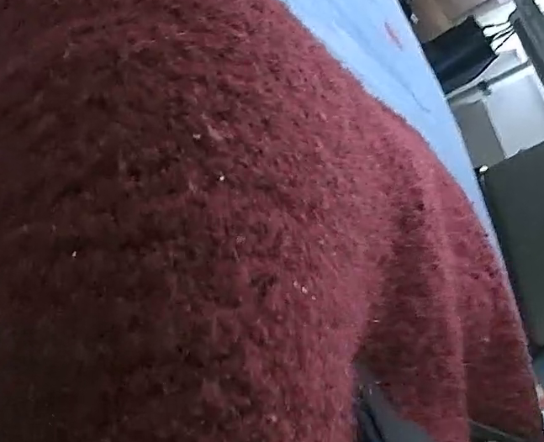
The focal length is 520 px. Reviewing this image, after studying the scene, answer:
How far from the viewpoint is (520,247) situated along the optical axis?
1.065 m

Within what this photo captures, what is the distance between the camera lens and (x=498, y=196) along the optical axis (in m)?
1.120

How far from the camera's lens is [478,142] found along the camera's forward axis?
193.2 centimetres

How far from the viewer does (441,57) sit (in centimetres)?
174.2

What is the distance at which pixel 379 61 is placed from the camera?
587mm

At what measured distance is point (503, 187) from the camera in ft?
3.664

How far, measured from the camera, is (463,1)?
1814mm
